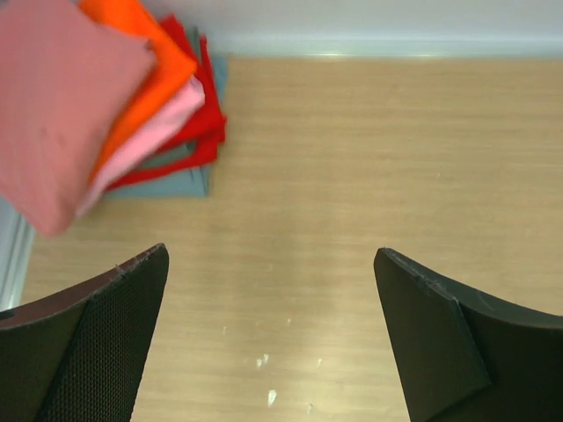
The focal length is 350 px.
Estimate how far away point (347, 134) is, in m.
0.486
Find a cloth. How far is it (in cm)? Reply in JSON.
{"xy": [164, 123], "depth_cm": 38.6}
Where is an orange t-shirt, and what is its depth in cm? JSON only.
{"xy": [127, 17], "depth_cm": 39.8}
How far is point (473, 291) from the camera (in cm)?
9.3
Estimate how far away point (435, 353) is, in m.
0.095
